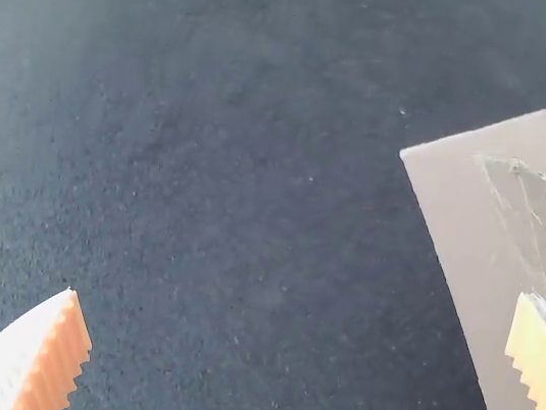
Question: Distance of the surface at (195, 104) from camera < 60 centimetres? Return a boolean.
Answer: True

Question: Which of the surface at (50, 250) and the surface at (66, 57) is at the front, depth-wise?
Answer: The surface at (50, 250).

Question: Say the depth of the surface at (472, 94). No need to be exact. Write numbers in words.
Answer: Thirty-four centimetres.

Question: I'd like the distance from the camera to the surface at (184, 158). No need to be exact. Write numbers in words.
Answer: Thirty-three centimetres.

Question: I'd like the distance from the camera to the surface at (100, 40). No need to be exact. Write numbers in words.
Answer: Thirty-nine centimetres.

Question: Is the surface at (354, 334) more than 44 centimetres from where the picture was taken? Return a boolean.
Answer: False

